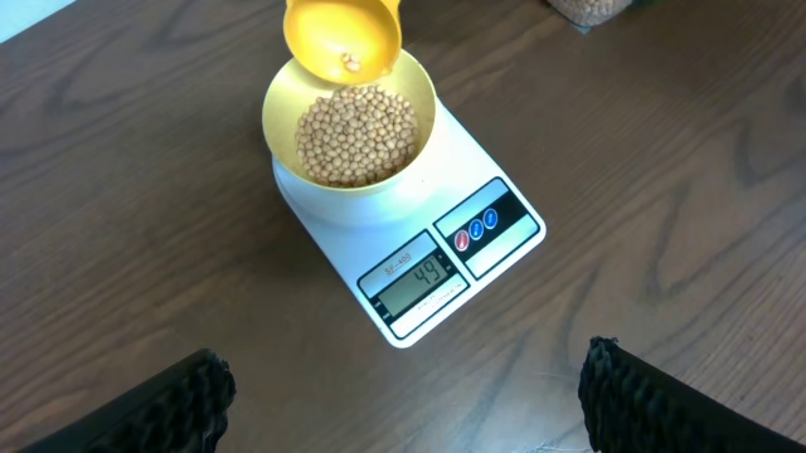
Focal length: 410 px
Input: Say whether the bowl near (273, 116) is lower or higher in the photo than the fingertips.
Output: higher
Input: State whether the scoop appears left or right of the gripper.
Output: left
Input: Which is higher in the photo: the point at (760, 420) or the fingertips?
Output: the fingertips
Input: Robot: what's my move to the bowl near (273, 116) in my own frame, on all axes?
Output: 3.6 in to the left, 0.6 in up and 8.6 in forward
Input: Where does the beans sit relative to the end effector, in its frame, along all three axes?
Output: 1.5 in to the left, 0.1 in up and 9.3 in forward
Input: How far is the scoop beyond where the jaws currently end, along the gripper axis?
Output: 8.0 in
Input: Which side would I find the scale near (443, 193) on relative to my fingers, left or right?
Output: right
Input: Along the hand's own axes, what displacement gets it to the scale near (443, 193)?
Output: 1.2 in to the right, 1.8 in down and 9.1 in forward
